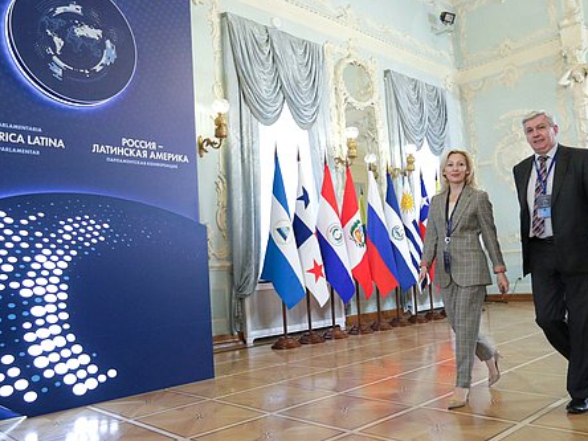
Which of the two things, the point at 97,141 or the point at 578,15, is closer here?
the point at 97,141

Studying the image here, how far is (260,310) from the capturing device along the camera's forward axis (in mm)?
5384

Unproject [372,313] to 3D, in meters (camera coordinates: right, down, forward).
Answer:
(0.94, 1.10, 6.72)

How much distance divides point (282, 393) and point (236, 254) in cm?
216

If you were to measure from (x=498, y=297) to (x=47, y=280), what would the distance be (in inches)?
278

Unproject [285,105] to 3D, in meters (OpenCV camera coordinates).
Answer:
(-0.10, -1.26, 6.01)

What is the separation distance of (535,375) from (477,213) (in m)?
1.21

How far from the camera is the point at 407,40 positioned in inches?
316

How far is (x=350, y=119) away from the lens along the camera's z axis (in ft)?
22.7

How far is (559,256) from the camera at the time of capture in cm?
247

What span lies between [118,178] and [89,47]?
0.82 metres

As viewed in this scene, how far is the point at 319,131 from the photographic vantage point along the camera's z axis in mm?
6338

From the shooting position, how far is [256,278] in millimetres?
5164

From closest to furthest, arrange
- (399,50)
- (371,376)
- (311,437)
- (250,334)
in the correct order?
(311,437), (371,376), (250,334), (399,50)

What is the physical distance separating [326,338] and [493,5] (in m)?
6.29

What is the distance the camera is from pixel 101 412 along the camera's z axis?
2.87 meters

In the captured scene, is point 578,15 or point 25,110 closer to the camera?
point 25,110

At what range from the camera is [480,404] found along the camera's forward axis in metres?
2.74

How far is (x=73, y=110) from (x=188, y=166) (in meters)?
0.84

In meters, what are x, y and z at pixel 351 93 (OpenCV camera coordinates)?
(0.72, -1.60, 6.97)

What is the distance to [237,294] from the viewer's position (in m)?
5.11

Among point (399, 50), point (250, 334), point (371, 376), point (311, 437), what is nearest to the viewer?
point (311, 437)

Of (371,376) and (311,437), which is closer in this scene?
(311,437)
